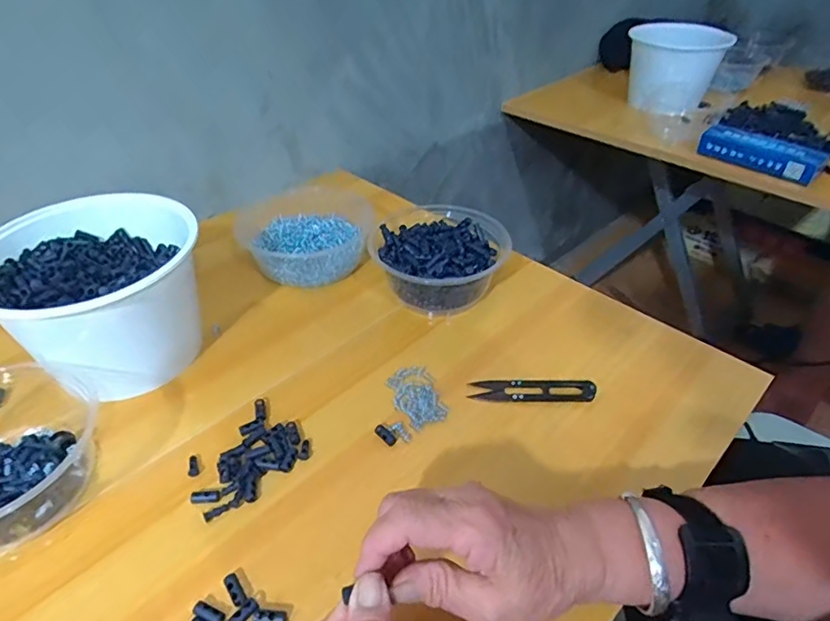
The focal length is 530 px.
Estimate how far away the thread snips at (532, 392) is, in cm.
43.6
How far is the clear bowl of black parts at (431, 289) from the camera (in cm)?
52.3
